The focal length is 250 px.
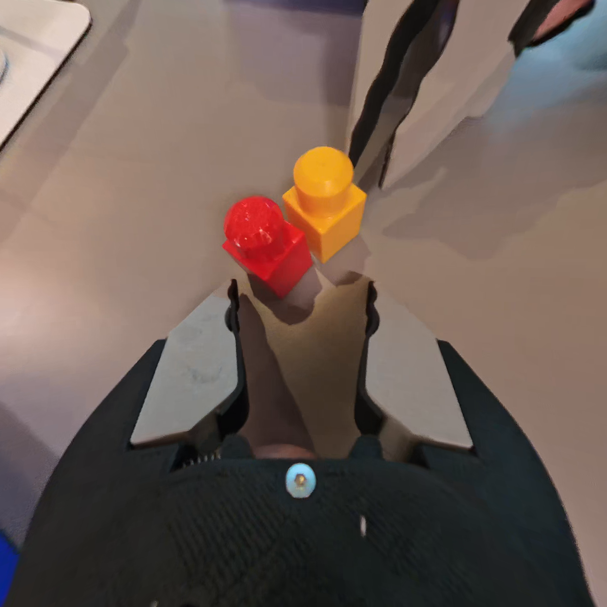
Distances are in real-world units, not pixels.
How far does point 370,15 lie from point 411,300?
138 millimetres

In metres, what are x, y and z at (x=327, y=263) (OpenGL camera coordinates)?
(0.015, 0.025, -0.161)

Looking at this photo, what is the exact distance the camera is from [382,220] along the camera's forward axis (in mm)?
164

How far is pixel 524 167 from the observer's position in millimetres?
162

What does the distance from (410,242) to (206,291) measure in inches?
5.23

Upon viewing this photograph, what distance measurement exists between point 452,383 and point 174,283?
163 millimetres

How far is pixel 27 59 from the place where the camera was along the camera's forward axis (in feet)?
0.77

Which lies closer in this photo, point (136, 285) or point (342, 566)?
point (342, 566)

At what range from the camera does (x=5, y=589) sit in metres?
0.12

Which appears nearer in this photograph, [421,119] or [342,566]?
[342,566]

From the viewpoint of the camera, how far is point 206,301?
0.360 feet

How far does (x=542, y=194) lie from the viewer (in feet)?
0.51

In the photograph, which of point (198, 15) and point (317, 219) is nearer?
point (317, 219)

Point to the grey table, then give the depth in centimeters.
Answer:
[131, 157], 19.9 centimeters

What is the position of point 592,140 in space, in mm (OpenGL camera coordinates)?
(184, 104, -162)

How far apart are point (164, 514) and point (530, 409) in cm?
16.5

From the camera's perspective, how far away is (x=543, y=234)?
5.94 inches

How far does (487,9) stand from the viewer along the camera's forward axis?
0.297 feet
